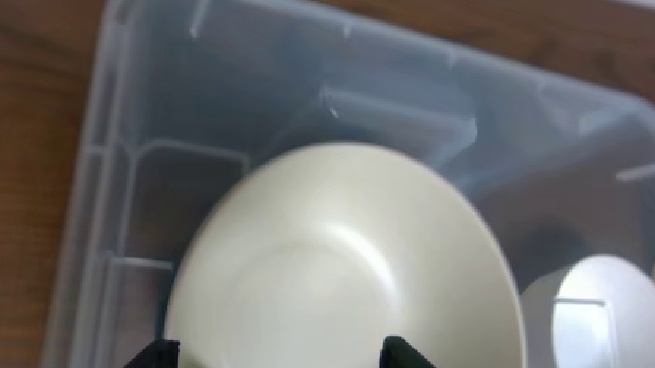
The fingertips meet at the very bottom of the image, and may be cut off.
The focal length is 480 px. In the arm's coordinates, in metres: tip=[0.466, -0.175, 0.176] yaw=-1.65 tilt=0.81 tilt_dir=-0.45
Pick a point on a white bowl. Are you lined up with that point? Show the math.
White bowl: at (344, 257)
Where the gripper would land if it went straight down: (148, 344)
Offset right in the picture ≈ 0.097 m
Offset up in the picture ≈ 0.047 m
Picture right, in the arm's axes = (cos(yaw), sin(yaw)) = (cos(-1.65), sin(-1.65)) = (-0.079, -0.997)
Picture up, in the arm's axes = (-sin(yaw), cos(yaw)) = (0.997, -0.079)
Move = offset right * picture right + offset up * picture up = 0.097 * (-0.079, -0.997) + 0.047 * (0.997, -0.079) = (0.039, -0.100) m
Goal = tip + move = (0.466, -0.175) + (0.039, -0.100) = (0.505, -0.275) m
Distance to move = sqrt(0.039^2 + (-0.100)^2) = 0.107 m
Lined up (within 0.02 m)? 0.107 >= 0.02, so no
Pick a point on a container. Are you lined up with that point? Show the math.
Container: at (243, 72)
Where the gripper would land if it went straight down: (148, 344)
Offset right in the picture ≈ 0.024 m
Offset up in the picture ≈ 0.125 m
Picture right, in the arm's axes = (cos(yaw), sin(yaw)) = (cos(-1.65), sin(-1.65)) = (-0.079, -0.997)
Picture up, in the arm's axes = (-sin(yaw), cos(yaw)) = (0.997, -0.079)
Move = offset right * picture right + offset up * picture up = 0.024 * (-0.079, -0.997) + 0.125 * (0.997, -0.079) = (0.123, -0.034) m
Goal = tip + move = (0.466, -0.175) + (0.123, -0.034) = (0.589, -0.209) m
Distance to move = sqrt(0.123^2 + (-0.034)^2) = 0.128 m
Lined up (within 0.02 m)? 0.128 >= 0.02, so no
